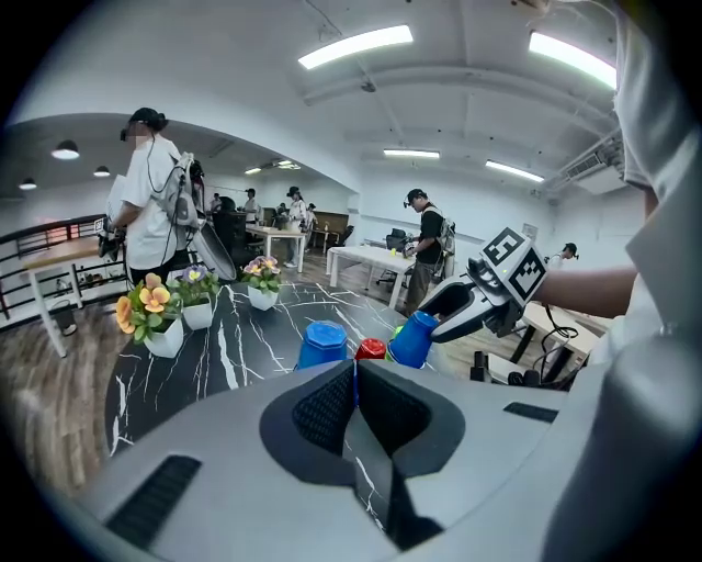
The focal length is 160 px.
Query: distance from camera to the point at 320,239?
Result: about 5.22 m
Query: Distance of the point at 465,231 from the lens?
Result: about 3.64 m
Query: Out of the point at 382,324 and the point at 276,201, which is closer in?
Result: the point at 382,324
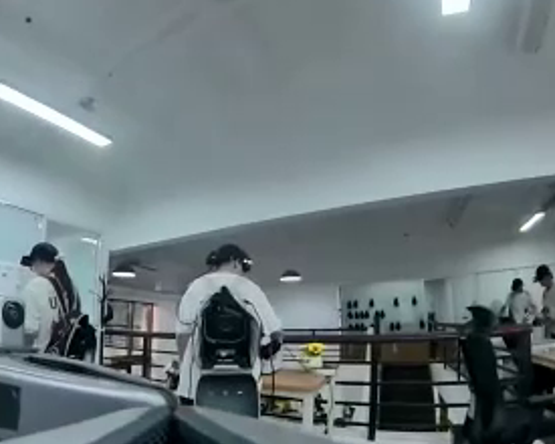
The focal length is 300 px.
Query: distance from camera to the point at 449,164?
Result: about 2.54 m
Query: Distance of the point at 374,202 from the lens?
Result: about 2.70 m
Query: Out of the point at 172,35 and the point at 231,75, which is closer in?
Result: the point at 172,35
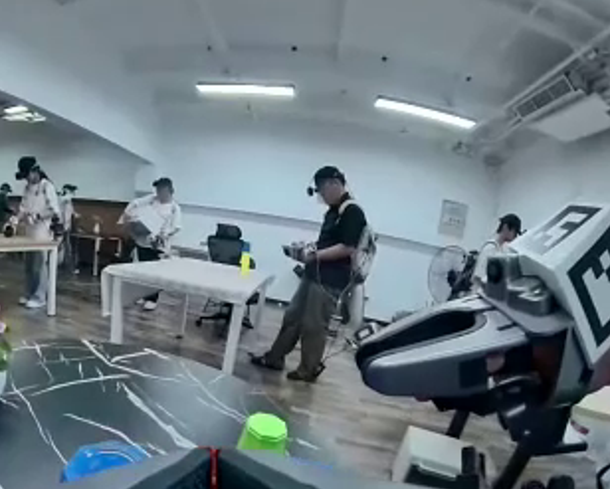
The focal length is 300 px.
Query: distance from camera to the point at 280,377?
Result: about 2.25 m
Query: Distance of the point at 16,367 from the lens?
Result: about 0.33 m
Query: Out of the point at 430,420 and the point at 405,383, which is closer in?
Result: the point at 405,383
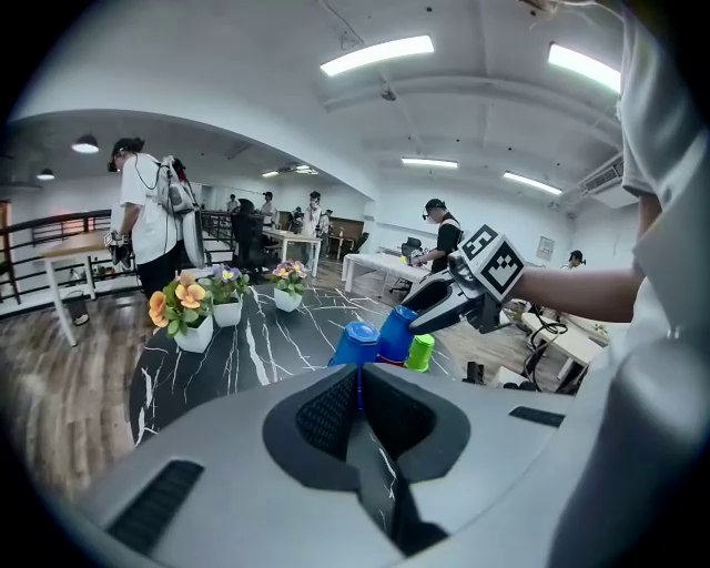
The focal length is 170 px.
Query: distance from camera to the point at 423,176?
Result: about 4.03 m
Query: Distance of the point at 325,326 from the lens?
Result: about 0.47 m
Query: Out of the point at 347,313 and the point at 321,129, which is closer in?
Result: the point at 347,313
